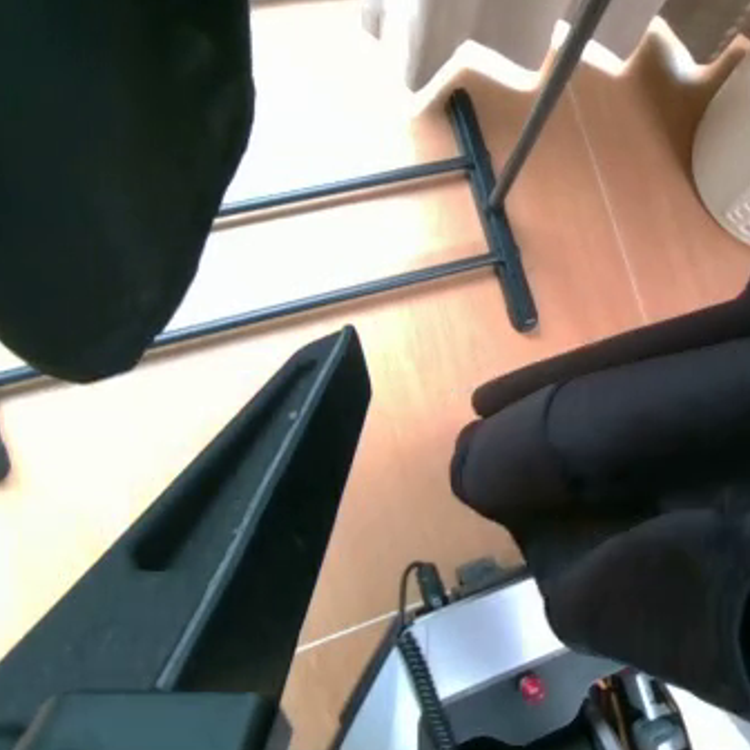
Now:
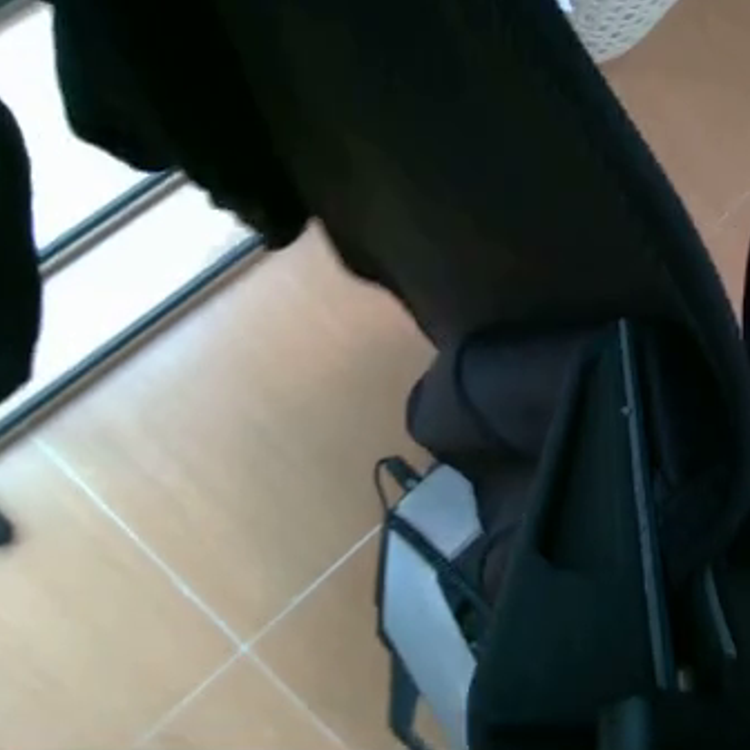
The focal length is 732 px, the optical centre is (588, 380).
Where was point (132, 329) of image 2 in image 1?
[225, 321]
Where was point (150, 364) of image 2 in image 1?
[225, 362]
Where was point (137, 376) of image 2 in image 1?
[206, 367]
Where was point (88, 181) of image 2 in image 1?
[253, 170]
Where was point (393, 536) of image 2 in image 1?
[396, 653]
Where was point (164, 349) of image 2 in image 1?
[245, 352]
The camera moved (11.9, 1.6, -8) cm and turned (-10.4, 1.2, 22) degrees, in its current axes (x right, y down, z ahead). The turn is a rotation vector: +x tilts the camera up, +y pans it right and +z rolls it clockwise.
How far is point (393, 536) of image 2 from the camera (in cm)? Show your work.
Match in image 1: (396, 653)
Lens distortion: small
Corrected for the turn = (396, 653) rotated by (10.4, -1.2, -22) degrees = (477, 565)
Parallax in x = 477 − 393 = 84 px
Pixels from centre = 477 − 588 = -111 px
Depth = (focal length × move right − pixels from centre × move ahead) ÷ parallax = (732 × 11.9 − (-111) × (-8)) ÷ 84 = (8710.8 − 888) ÷ 84 = 7822.8 ÷ 84 = 93.1 cm
